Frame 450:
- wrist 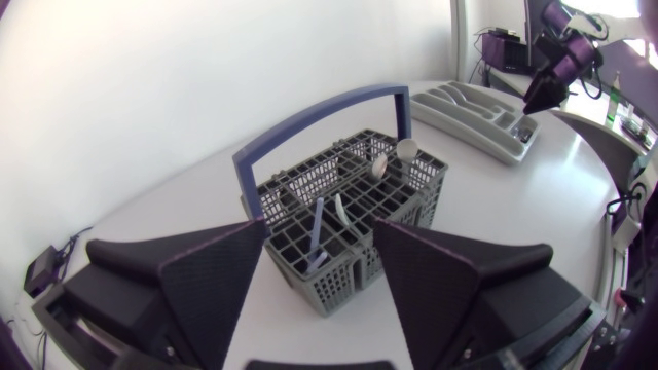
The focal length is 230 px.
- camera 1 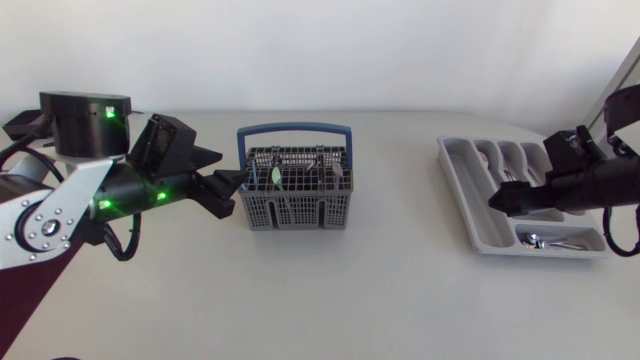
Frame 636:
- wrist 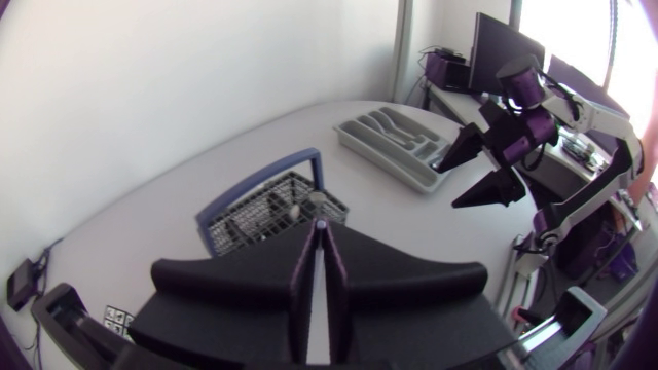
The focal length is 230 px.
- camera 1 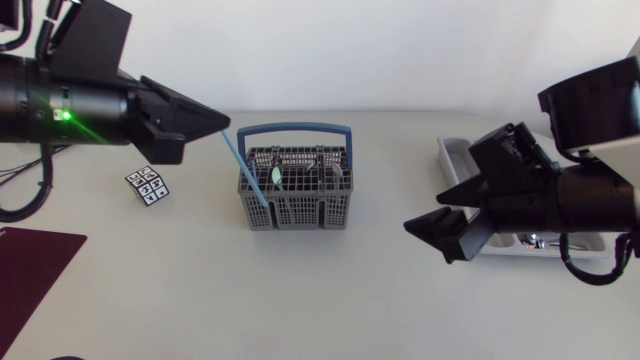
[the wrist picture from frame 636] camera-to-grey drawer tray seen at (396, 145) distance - 65.9 centimeters
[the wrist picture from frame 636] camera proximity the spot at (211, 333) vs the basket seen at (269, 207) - the spot at (211, 333)
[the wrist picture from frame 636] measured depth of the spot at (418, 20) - 135.7 centimeters
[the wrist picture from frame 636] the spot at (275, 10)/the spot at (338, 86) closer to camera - the spot at (275, 10)
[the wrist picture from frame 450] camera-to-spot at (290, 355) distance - 20.9 centimeters
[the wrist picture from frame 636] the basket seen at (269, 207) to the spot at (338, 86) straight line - 83.0 centimeters
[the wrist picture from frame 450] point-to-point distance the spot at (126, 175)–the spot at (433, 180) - 72.3 centimeters
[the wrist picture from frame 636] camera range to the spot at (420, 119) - 90.6 centimeters
